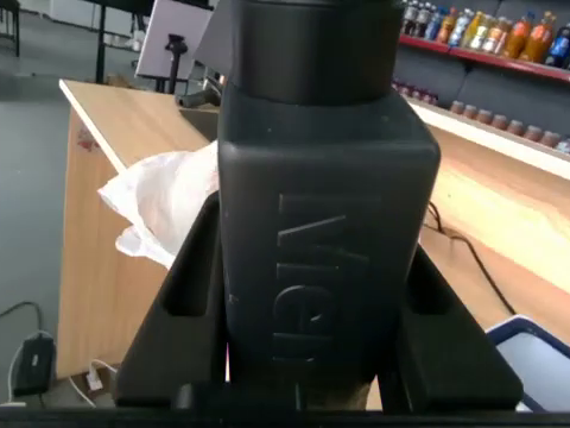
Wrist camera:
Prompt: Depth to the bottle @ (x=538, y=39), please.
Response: 1459 millimeters

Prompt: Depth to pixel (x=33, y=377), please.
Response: 1233 millimeters

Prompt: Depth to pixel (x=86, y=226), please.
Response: 1027 millimeters

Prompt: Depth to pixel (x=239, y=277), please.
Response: 69 millimeters

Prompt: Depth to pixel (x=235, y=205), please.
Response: 61 millimeters

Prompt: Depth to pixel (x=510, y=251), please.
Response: 630 millimeters

